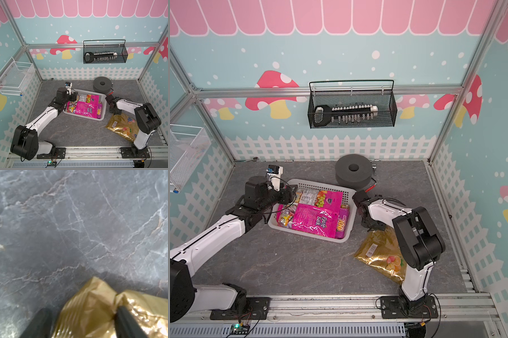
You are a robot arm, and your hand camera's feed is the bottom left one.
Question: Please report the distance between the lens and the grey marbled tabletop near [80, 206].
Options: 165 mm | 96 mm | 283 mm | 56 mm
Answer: 96 mm

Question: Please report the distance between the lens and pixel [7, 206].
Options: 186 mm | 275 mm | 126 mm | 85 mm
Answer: 85 mm

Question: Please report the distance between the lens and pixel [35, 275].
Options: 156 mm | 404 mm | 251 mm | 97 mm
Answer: 97 mm

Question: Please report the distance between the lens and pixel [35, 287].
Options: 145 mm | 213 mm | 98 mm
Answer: 98 mm

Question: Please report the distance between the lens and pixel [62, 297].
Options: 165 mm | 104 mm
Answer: 104 mm

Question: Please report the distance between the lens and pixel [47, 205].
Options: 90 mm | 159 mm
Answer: 90 mm

